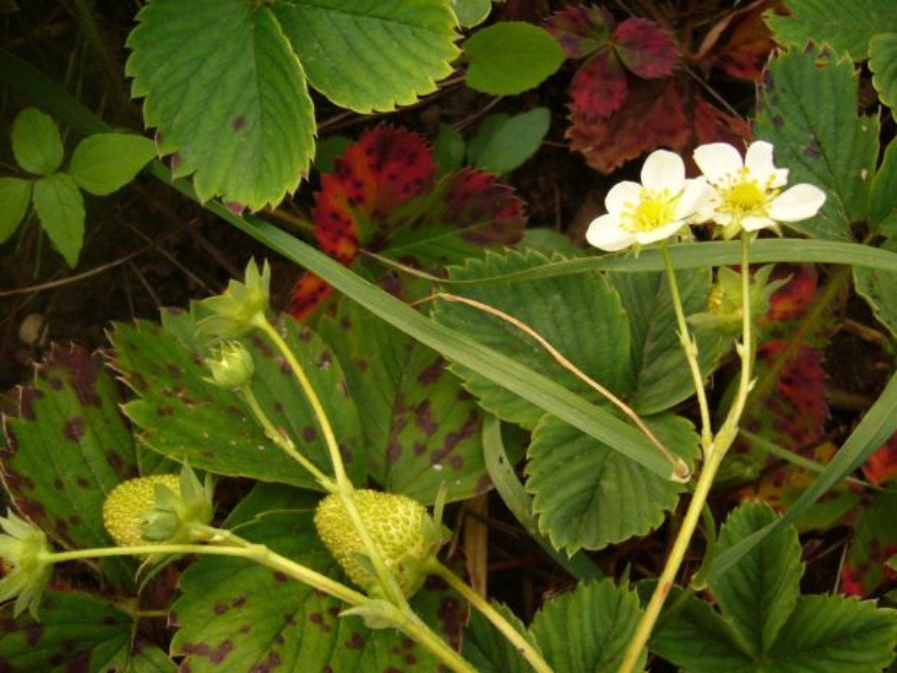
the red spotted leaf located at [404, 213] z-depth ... 0.27 m
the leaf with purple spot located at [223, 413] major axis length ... 0.05 m
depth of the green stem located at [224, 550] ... 0.20 m
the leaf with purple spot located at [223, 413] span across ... 0.03 m
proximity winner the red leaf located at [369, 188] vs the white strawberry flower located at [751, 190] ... The white strawberry flower
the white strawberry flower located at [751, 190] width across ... 0.02 m
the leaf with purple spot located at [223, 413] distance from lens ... 0.25 m
